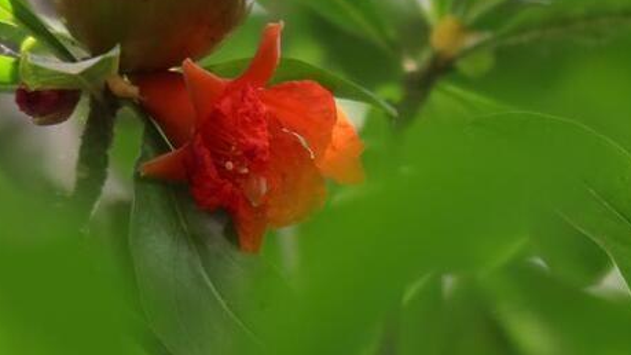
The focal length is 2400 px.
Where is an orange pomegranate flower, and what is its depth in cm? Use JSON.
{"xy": [249, 139], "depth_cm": 37.0}
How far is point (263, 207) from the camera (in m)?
0.38
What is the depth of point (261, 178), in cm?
37.4
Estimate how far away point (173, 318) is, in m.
0.35
